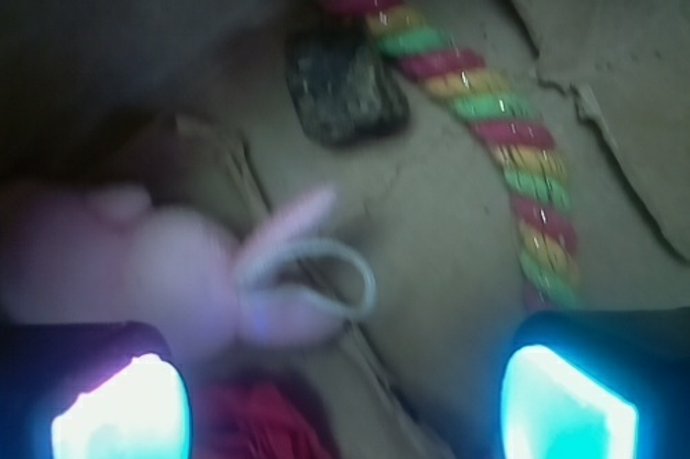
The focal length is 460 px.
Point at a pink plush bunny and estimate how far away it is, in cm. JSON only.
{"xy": [141, 263], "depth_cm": 10.7}
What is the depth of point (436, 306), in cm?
15.0
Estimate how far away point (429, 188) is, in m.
0.153
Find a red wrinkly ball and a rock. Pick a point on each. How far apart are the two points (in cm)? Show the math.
Red wrinkly ball: pixel (272, 450), depth ≈ 12.1 cm
Rock: pixel (345, 91), depth ≈ 12.7 cm
Gap across the image ≈ 10.0 cm
Depth gap = 12.7 - 12.1 = 0.6 cm
Total distance = √(gap across the image² + depth gap²) = √(10.0² + 0.6²) = 10.0 cm
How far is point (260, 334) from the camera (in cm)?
11.7
